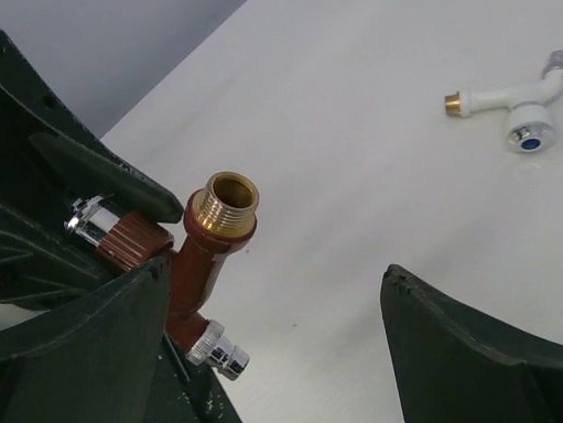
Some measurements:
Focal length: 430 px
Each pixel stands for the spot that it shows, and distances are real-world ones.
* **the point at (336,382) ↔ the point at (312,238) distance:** 14.3 centimeters
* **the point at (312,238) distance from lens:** 44.8 centimeters
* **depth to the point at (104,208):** 19.2 centimeters
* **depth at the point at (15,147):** 20.5 centimeters
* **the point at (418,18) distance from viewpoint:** 51.3 centimeters
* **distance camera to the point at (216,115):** 58.9 centimeters
